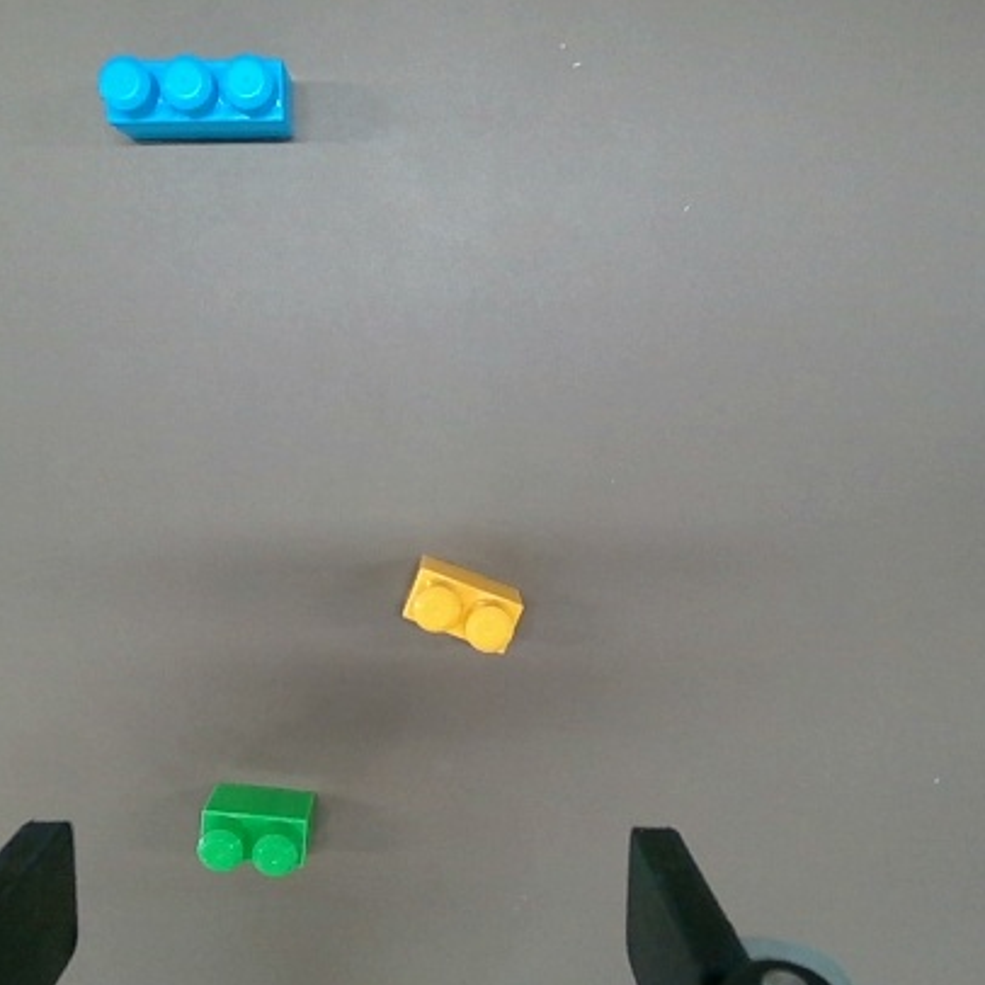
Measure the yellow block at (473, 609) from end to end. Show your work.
Real size ≈ 6.0 cm
Opposite edges: (412, 587), (514, 625)
Size in pixels = √((514 − 412)² + (625 − 587)²) = 109 px
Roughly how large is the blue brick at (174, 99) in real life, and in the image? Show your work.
Real size ≈ 9.5 cm
Opposite edges: (103, 99), (289, 99)
Size in pixels = 289 − 103 = 186 px
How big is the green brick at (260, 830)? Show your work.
Real size ≈ 6.2 cm
Opposite edges: (203, 825), (309, 835)
Size in pixels = √((309 − 203)² + (835 − 825)²) = 106 px
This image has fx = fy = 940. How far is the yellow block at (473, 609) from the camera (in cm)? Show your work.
Distance from the camera = focal length × real size ÷ size in pixels = 940 × 6.0 ÷ 109 = 51.7 cm
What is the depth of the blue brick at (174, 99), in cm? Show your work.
Distance from the camera = focal length × real size ÷ size in pixels = 940 × 9.5 ÷ 186 = 48.0 cm
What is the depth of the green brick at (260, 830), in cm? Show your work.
Distance from the camera = focal length × real size ÷ size in pixels = 940 × 6.2 ÷ 106 = 55.0 cm
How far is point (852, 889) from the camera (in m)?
0.592
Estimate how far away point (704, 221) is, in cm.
53.3
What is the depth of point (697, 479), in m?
0.554
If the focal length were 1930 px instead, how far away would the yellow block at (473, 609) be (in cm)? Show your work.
Distance from the camera = focal length × real size ÷ size in pixels = 1930 × 6.0 ÷ 109 = 106.2 cm
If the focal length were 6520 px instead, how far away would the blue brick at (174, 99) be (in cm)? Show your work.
Distance from the camera = focal length × real size ÷ size in pixels = 6520 × 9.5 ÷ 186 = 333.0 cm
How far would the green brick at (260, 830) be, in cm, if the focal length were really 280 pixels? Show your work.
Distance from the camera = focal length × real size ÷ size in pixels = 280 × 6.2 ÷ 106 = 16.4 cm
